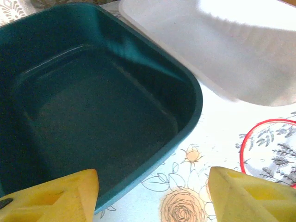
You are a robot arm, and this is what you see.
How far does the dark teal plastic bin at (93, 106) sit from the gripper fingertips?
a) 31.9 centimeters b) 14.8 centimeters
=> b
